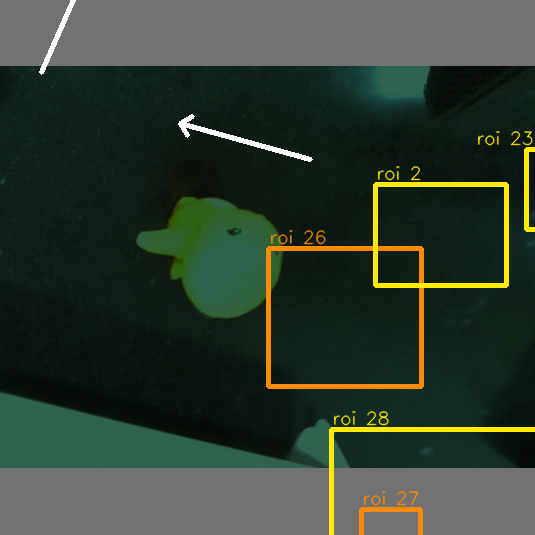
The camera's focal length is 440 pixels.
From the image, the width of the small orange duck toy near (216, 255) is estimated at 6.5 centimetres.
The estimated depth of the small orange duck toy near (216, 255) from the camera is 26.0 centimetres.
